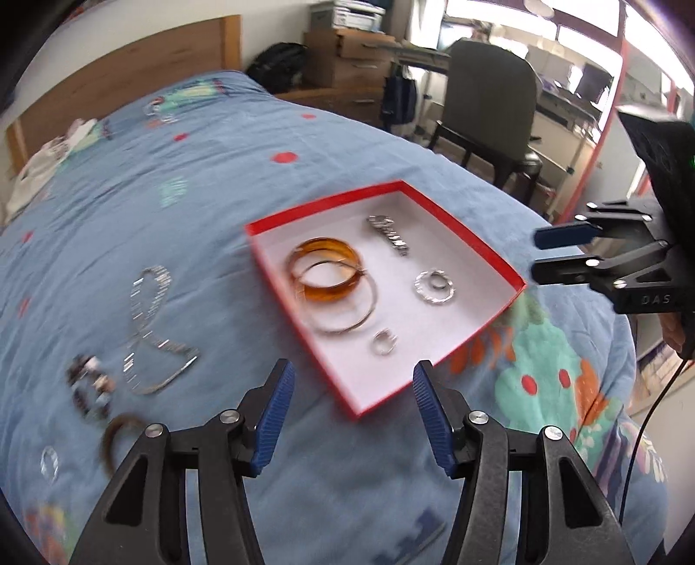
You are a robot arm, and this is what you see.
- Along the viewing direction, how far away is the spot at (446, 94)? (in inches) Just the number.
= 32.4
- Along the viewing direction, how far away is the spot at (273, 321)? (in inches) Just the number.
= 8.5
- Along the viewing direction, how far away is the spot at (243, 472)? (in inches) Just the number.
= 2.4
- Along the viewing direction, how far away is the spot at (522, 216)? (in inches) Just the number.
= 14.6
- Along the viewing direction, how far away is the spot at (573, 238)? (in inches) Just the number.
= 6.0
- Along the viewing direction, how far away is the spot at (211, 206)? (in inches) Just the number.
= 12.3
